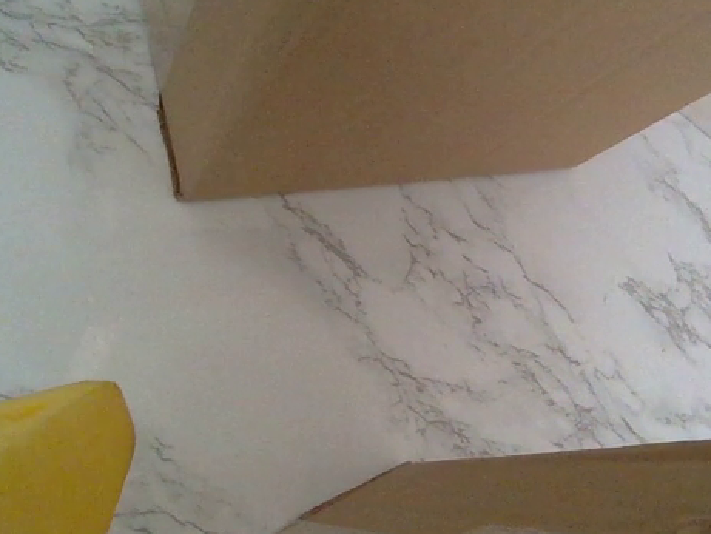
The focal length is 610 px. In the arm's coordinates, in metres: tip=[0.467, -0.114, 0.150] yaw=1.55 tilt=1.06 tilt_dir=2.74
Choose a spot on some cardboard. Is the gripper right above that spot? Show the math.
Cardboard: pixel (366, 23)
Going straight down, the gripper lands at: (206, 461)
Error right in the image ≈ -0.008 m (as if seen from straight overhead; perspective puts the point's pixel right of the landing spot)
Error up in the image ≈ 0.091 m
Image right, in the arm's axes = (cos(yaw), sin(yaw)) = (cos(1.55), sin(1.55)) = (0.021, 1.000)
Image up, in the arm's axes = (-sin(yaw), cos(yaw)) = (-1.000, 0.021)
Move = error right × image right + error up × image up = -0.008 × (0.021, 1.000) + 0.091 × (-1.000, 0.021) = (-0.091, -0.006) m
New position = tip + move = (0.467, -0.114) + (-0.091, -0.006) = (0.376, -0.120) m
Length of the move = √((-0.091)² + (-0.006)²) = 0.091 m
Lined up (within 0.02 m)? 0.091 ≥ 0.02, so no
